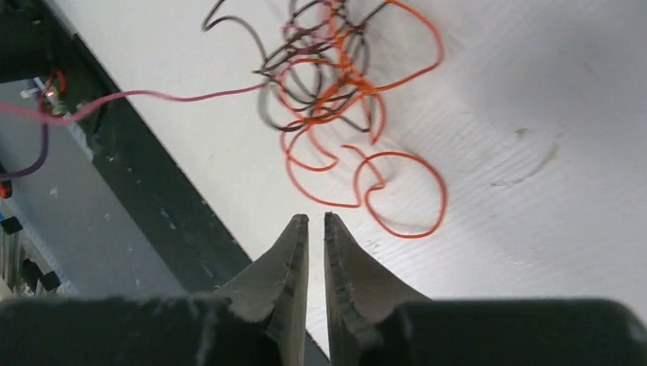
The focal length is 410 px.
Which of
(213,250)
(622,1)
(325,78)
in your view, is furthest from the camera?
(213,250)

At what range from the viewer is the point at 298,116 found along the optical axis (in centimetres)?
25.4

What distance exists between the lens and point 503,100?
18.3 cm

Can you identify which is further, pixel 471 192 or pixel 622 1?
pixel 471 192

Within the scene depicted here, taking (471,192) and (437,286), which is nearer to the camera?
(471,192)

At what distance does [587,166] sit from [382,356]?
0.168 meters

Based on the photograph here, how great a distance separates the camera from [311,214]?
0.283 metres

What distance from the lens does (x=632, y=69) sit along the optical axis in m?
0.153

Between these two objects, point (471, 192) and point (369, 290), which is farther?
point (471, 192)

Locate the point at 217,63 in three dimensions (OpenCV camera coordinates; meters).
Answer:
(-0.073, -0.083, 0.278)

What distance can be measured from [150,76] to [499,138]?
0.888 feet

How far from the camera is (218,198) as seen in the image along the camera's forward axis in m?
0.337

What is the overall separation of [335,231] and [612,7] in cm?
13.3

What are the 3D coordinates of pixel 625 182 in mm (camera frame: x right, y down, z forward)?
(125, 0, 169)

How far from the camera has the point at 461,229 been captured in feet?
0.724

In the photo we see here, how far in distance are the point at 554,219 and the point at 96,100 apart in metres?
0.388

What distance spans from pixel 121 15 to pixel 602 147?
0.337 m

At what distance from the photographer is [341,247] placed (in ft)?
0.355

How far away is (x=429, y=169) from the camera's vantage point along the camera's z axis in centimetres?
21.8

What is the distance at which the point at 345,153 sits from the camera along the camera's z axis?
24.5 centimetres

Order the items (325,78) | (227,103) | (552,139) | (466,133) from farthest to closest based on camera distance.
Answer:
(227,103), (325,78), (466,133), (552,139)

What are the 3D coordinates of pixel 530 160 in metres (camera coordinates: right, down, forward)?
(0.095, -0.010, 0.187)
